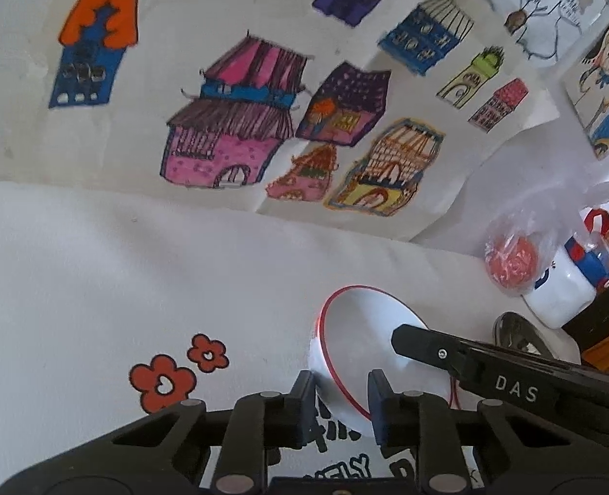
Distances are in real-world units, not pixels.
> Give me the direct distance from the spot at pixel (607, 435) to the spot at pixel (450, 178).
28.6 centimetres
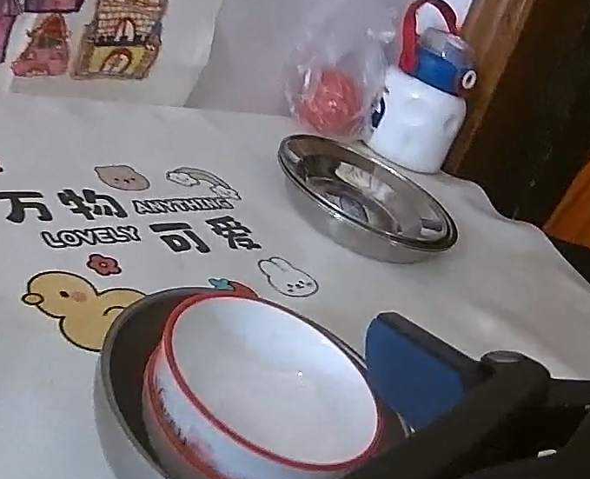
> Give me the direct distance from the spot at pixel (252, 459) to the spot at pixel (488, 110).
69.6 centimetres
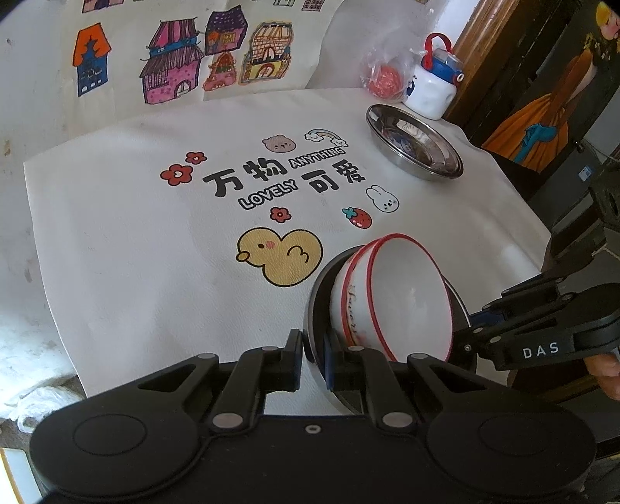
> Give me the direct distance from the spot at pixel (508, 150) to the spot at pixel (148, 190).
115.8 centimetres
